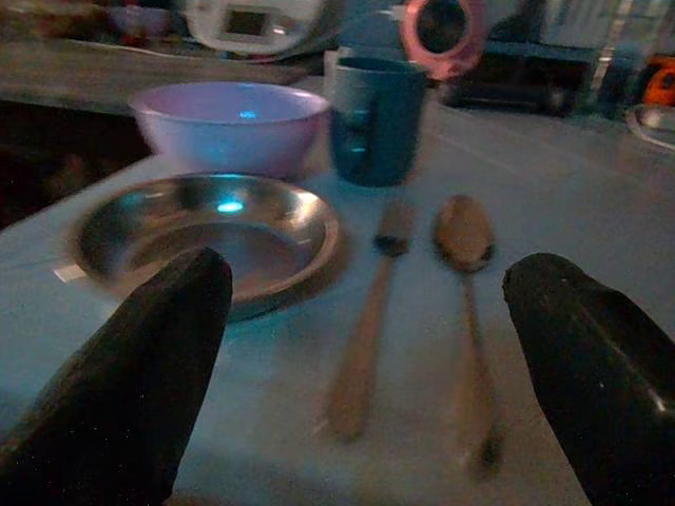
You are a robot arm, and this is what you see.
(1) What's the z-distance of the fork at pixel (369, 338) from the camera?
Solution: 18.4 centimetres
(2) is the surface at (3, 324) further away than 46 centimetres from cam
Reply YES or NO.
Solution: NO
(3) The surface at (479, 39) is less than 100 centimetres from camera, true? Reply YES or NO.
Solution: YES
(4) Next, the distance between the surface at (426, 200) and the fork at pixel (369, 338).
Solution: 16.5 centimetres
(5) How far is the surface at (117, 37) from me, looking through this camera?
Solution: 89.3 centimetres
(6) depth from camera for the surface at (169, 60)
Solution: 78.1 centimetres
